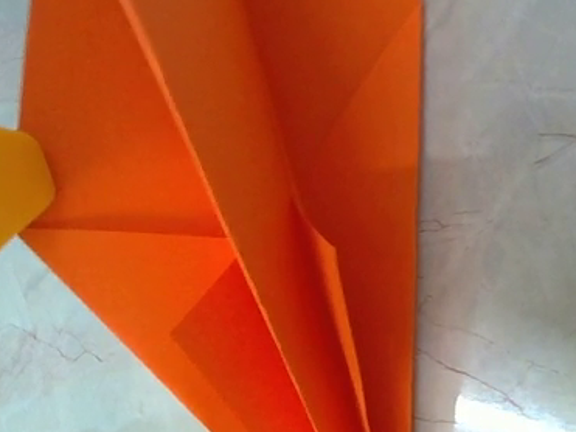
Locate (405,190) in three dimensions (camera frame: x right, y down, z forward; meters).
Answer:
(0.024, -0.005, 0.125)

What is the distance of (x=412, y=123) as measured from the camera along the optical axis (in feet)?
0.402

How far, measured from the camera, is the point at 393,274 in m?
0.128

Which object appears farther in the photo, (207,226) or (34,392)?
(34,392)

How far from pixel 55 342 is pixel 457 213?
188mm

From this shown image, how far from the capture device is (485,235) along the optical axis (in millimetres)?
115

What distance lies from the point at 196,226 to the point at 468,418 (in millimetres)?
75

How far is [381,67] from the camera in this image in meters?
0.126

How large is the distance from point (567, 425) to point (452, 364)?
2.5 centimetres

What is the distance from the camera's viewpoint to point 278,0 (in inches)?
5.58

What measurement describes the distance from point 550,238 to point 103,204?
99 millimetres

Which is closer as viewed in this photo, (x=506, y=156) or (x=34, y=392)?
(x=506, y=156)

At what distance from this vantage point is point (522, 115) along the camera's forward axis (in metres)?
0.108

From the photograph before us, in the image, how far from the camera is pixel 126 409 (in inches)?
8.50

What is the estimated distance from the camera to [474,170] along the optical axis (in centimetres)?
11.5

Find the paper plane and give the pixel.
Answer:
[260, 241]

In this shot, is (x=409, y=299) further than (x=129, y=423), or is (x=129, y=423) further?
(x=129, y=423)

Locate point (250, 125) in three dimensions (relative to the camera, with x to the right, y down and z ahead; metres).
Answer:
(-0.007, -0.018, 0.127)
